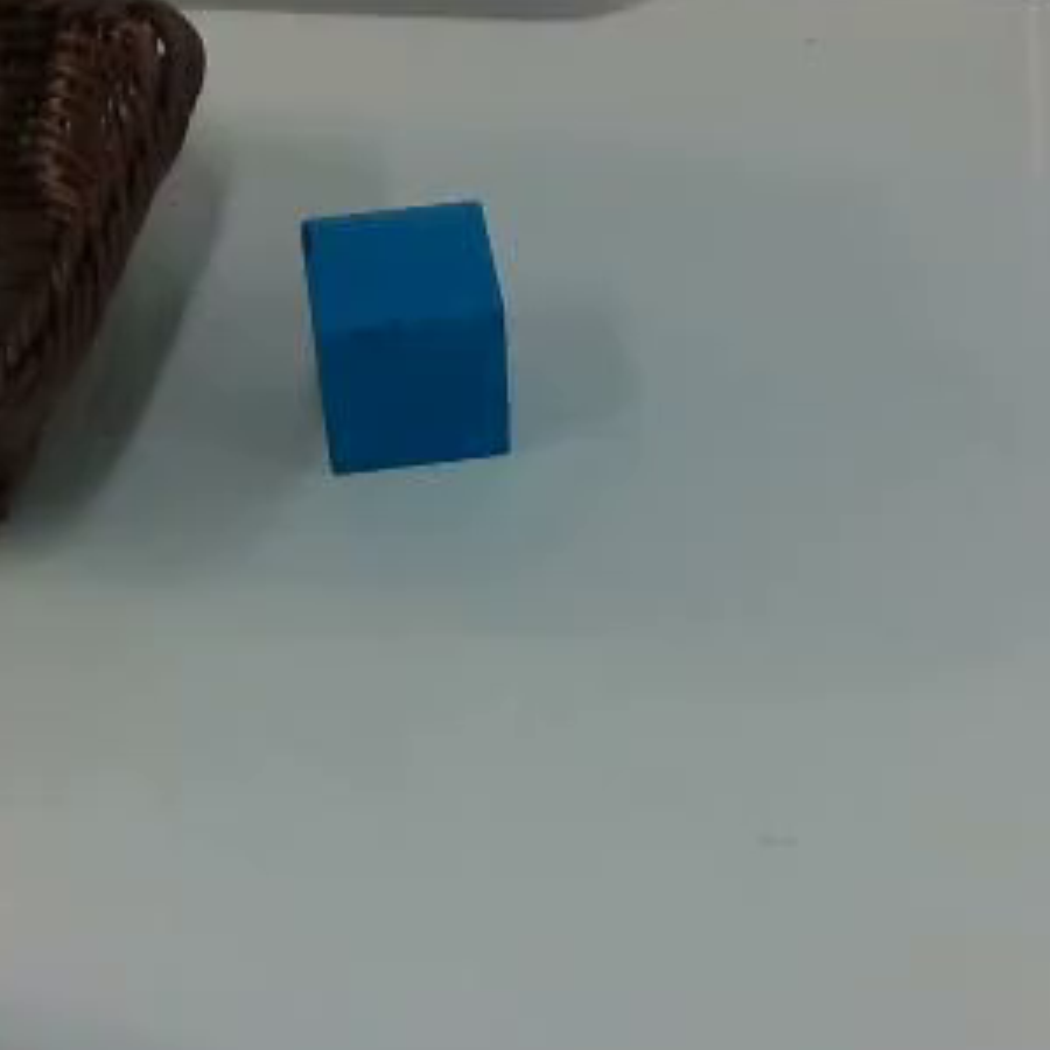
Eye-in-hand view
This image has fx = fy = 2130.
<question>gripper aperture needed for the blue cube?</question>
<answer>49 mm</answer>
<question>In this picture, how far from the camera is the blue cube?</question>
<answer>555 mm</answer>
